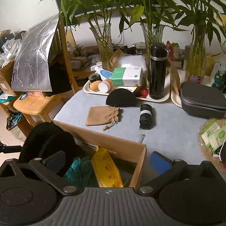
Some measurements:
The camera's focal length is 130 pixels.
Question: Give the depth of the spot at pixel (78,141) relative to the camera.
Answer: ~0.339 metres.

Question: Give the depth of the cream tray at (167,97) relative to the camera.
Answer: ~0.527 metres.

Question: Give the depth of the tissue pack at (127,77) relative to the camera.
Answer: ~0.541 metres.

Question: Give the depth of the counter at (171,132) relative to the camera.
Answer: ~0.428 metres.

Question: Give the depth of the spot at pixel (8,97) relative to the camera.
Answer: ~0.868 metres.

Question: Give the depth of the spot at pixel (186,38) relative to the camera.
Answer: ~0.789 metres.

